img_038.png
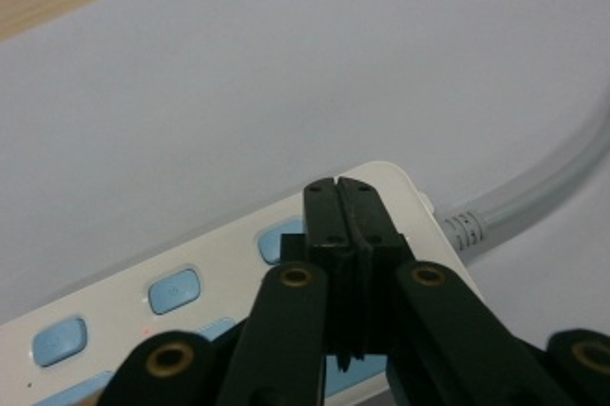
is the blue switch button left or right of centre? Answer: Left.
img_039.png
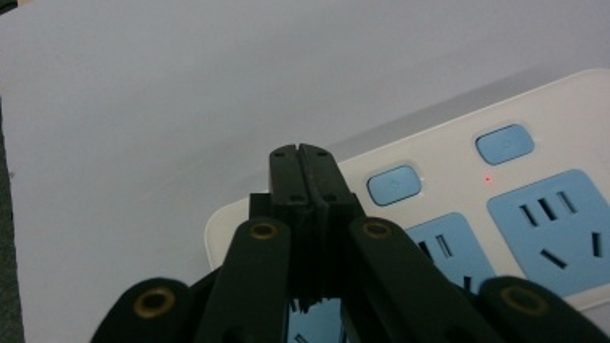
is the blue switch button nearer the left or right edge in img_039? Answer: Right.
